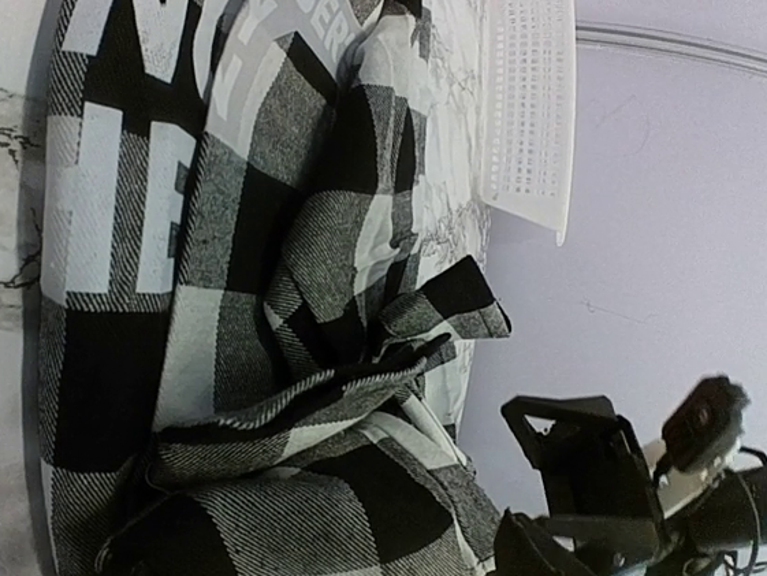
Input: Would the white lettering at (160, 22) be in the half of this photo touching the neighbouring image if the neighbour went on the right?
Output: No.
Input: After mirroring the image left-to-right, is the cloth at (242, 335) on the left or right side?
Output: Right.
Input: Before grasping, the arm should get the cloth at (242, 335) into the image centre. Should the camera yaw left or right?
Output: Left.
